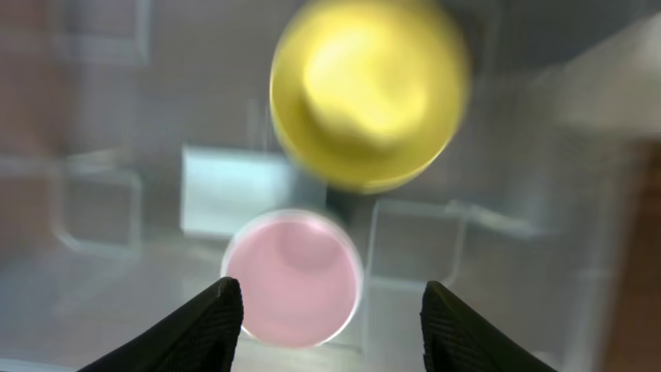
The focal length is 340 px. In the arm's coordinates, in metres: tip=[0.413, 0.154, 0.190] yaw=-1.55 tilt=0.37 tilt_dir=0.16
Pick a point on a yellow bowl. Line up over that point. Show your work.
Yellow bowl: at (370, 66)
Spot straight below the gripper: (340, 211)
Offset right in the picture ≈ 0.020 m
Offset up in the picture ≈ 0.110 m
Picture right, in the arm's axes = (cos(yaw), sin(yaw)) = (cos(-1.55), sin(-1.55)) = (0.021, -1.000)
Picture up, in the arm's axes = (-sin(yaw), cos(yaw)) = (1.000, 0.021)
Move = offset right × picture right + offset up × picture up = 0.020 × (0.021, -1.000) + 0.110 × (1.000, 0.021) = (0.110, -0.018) m
New position = tip + move = (0.413, 0.154) + (0.110, -0.018) = (0.523, 0.136) m
Length of the move = √(0.110² + (-0.018)²) = 0.111 m
Already lined up (within 0.02 m)? 0.111 ≥ 0.02, so no
